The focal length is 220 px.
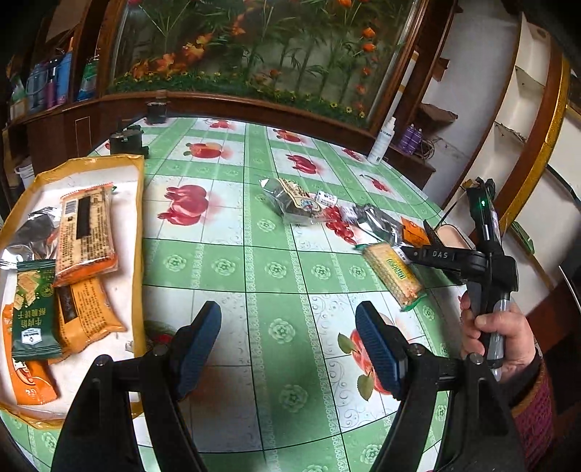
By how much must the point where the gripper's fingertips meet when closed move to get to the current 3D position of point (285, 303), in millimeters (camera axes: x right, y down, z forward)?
(-3, 20, 71)

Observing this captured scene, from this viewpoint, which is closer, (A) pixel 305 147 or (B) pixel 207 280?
(B) pixel 207 280

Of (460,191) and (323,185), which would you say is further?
(460,191)

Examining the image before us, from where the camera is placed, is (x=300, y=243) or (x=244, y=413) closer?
(x=244, y=413)

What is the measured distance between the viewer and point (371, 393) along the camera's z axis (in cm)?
15.3

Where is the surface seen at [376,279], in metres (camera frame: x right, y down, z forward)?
(0.109, 0.044, 0.263)

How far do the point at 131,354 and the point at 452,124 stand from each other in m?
2.07

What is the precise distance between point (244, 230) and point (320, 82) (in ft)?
4.43

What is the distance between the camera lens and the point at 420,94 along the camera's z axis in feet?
3.73

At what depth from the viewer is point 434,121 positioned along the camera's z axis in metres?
1.25

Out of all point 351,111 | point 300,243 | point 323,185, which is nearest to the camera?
point 300,243

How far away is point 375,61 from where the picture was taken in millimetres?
1027

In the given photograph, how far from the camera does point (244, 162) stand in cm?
38.9

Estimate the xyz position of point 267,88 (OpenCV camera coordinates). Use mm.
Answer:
(-124, -917, 1079)

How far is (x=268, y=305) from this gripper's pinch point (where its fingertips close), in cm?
7.0

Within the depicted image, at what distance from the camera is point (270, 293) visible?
0.672ft

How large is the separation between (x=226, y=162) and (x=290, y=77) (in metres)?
1.11

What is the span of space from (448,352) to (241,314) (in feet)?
0.83

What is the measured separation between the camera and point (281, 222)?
0.29 metres

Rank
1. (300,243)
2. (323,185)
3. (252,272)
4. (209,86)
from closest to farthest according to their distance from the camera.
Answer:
(252,272), (300,243), (323,185), (209,86)

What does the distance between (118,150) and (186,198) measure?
15.7cm

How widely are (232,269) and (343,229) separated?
17.8 cm

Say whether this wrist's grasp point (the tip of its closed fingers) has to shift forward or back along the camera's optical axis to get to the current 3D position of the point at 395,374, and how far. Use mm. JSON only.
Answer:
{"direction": "back", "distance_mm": 65}

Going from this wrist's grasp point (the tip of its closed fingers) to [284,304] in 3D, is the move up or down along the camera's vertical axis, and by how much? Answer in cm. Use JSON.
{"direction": "down", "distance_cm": 2.1}

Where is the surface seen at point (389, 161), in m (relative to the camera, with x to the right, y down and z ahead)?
(0.710, -0.583, 1.389)

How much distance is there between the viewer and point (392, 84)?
1.09 m

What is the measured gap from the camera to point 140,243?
5.64 inches
